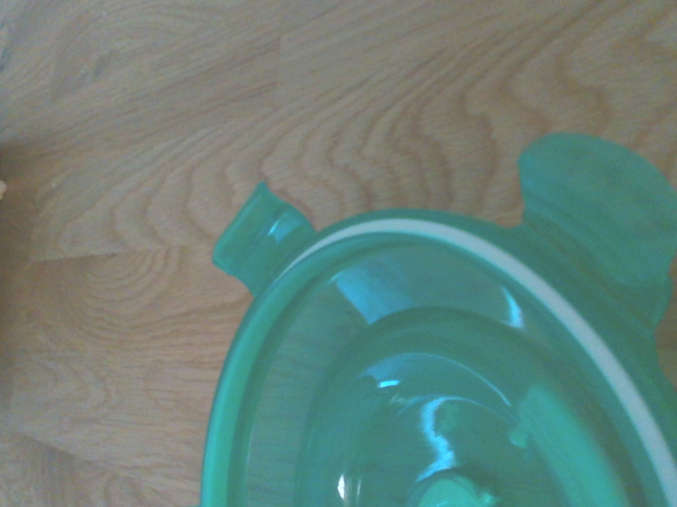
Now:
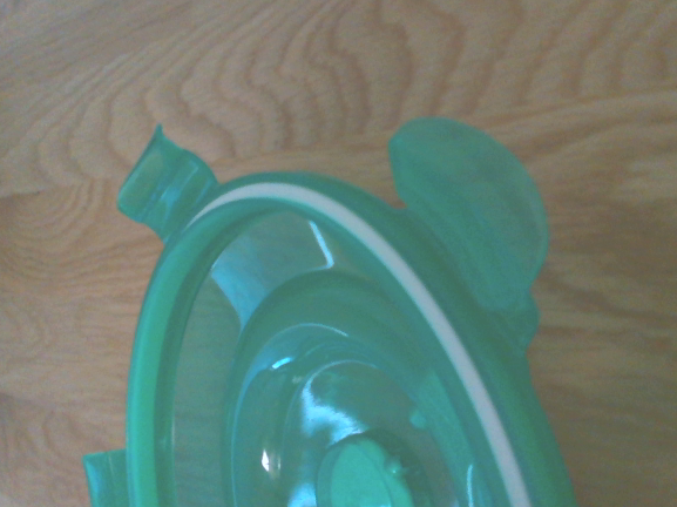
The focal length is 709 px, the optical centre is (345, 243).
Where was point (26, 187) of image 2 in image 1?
[100, 249]
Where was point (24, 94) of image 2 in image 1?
[102, 161]
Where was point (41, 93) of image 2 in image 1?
[120, 161]
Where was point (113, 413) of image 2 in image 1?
[178, 476]
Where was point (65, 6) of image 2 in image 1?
[148, 82]
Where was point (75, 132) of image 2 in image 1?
[153, 199]
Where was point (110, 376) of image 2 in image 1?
[178, 438]
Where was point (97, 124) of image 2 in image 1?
[176, 194]
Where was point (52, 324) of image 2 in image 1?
[119, 384]
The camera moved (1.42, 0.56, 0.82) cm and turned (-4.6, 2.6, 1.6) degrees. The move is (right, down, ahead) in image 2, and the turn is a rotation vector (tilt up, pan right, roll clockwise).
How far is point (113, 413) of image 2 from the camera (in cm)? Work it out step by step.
Same point in image 1: (178, 476)
Lens distortion: small
Corrected for the turn = (178, 476) rotated by (4.6, -2.6, -1.6) degrees = (154, 422)
Disparity in x = 154 - 113 = 41 px
Pixels from centre = 154 - 345 = -191 px
Depth = (focal length · move right - pixels from centre · move ahead) / disparity = (709 · 1.42 - (-191) · 0.82) / 41 = (1006.78 - (-156.62)) / 41 = 1163.4 / 41 = 28.4 cm
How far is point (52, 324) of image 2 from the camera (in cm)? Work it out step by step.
Same point in image 1: (119, 384)
Lens distortion: small
Corrected for the turn = (119, 384) rotated by (4.6, -2.6, -1.6) degrees = (89, 334)
Disparity in x = 89 - 52 = 37 px
Pixels from centre = 89 - 345 = -256 px
Depth = (focal length · move right - pixels from centre · move ahead) / disparity = (709 · 1.42 - (-256) · 0.82) / 37 = (1006.78 - (-209.92)) / 37 = 1216.7 / 37 = 32.9 cm
